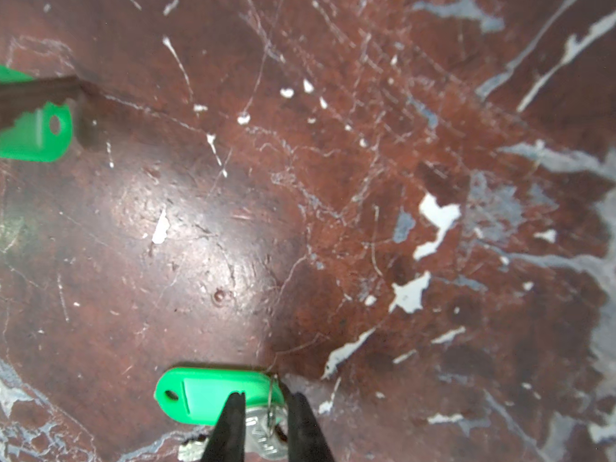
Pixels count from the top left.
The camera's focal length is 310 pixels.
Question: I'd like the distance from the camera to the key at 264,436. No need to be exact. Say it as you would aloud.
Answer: Eleven centimetres

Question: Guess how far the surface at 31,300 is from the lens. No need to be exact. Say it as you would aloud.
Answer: Eleven centimetres

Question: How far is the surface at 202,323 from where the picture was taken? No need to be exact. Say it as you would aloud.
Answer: Eleven centimetres

